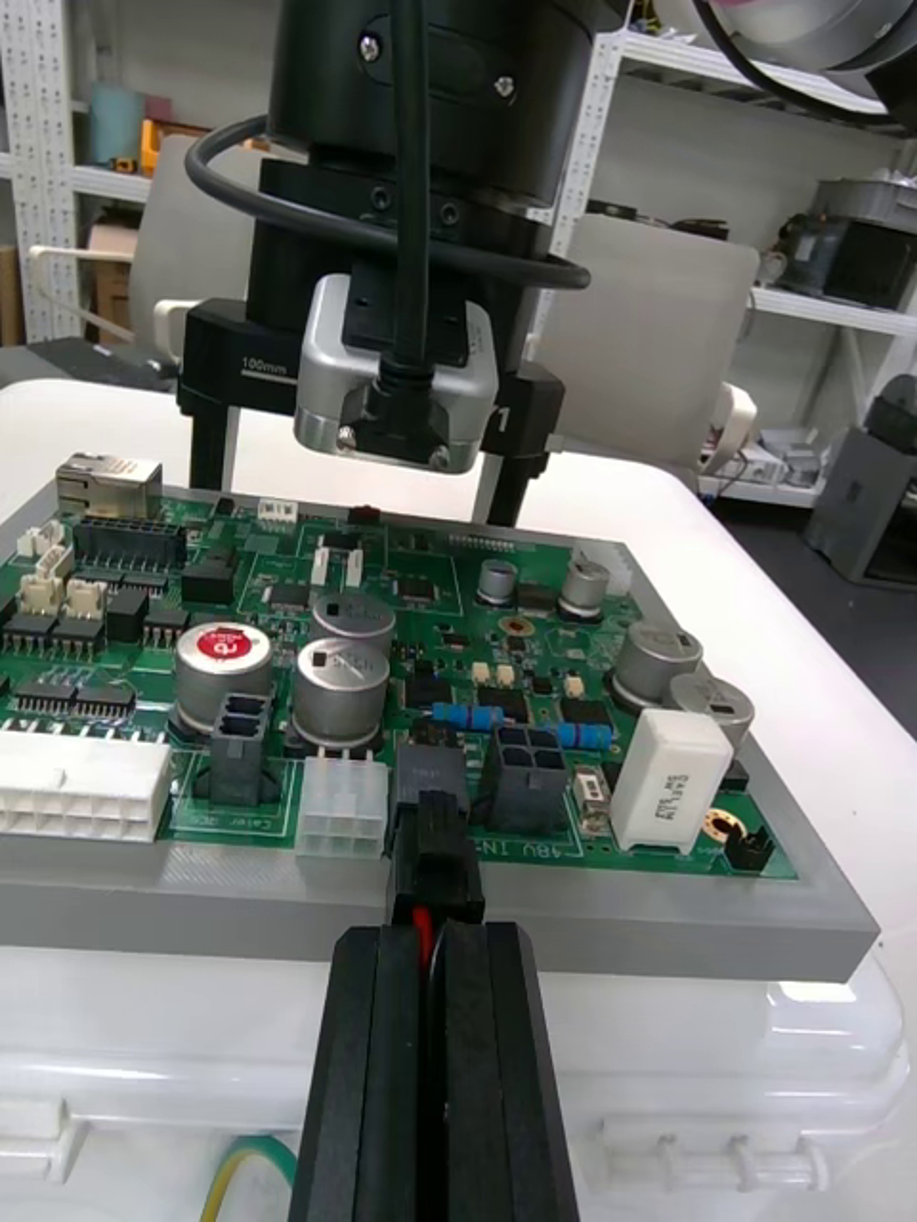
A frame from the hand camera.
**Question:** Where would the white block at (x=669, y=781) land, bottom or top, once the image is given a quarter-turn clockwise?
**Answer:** bottom

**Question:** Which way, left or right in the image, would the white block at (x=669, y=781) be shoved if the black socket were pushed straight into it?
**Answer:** right

